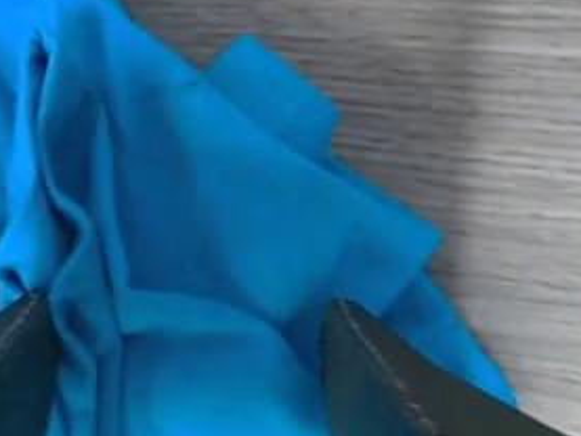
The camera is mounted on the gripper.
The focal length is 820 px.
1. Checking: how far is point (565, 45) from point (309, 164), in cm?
about 5.2 cm
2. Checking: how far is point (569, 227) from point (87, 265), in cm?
about 9.1 cm
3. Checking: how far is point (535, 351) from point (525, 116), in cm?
about 4.7 cm
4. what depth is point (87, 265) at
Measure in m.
about 0.136 m
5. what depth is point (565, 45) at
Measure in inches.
about 6.1 in
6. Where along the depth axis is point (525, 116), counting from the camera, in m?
about 0.158 m
